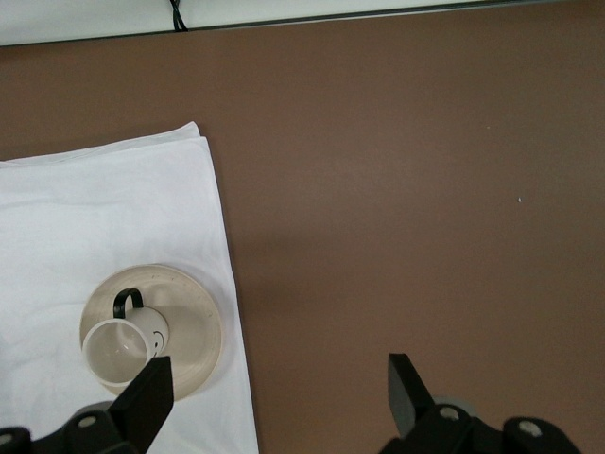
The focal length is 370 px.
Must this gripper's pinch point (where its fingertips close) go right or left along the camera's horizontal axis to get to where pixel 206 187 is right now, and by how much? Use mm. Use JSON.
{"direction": "left", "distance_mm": 148}

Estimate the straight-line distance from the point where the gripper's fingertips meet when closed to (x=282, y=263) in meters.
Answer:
0.44

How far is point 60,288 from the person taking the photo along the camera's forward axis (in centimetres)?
60.0

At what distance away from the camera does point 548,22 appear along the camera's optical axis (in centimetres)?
57.8

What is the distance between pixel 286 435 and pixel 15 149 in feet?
2.13

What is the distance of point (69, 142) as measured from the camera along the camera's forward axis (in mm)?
591

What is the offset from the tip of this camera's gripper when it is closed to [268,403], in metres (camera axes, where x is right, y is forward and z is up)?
(-0.049, 0.446, -0.233)

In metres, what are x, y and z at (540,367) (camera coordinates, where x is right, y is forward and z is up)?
(0.393, 0.605, -0.232)

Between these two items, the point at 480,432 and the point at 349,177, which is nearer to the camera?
the point at 480,432

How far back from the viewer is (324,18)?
0.58 metres

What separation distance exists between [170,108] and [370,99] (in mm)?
321

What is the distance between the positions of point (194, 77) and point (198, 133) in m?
0.09

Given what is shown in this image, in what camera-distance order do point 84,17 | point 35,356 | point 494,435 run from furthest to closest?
point 35,356, point 84,17, point 494,435

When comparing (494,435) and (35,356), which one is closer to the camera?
(494,435)

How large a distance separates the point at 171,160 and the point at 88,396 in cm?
41.8

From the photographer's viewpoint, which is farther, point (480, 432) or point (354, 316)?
point (354, 316)

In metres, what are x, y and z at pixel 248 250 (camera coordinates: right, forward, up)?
(-0.093, 0.598, -0.035)

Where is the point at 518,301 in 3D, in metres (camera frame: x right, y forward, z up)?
(0.353, 0.599, -0.120)

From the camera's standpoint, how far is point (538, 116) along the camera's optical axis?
58.4 centimetres

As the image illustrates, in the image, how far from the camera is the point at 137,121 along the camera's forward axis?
589mm

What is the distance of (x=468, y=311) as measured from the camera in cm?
60.1

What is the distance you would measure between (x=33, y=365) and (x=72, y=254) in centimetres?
19.8

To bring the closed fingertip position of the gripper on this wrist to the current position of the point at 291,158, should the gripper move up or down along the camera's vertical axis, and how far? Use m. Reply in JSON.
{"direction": "up", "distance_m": 0.173}

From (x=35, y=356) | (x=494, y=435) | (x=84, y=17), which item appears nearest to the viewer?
(x=494, y=435)

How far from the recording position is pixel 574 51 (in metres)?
0.58

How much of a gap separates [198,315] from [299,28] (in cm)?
48.8

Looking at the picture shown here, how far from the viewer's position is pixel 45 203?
23.36 inches
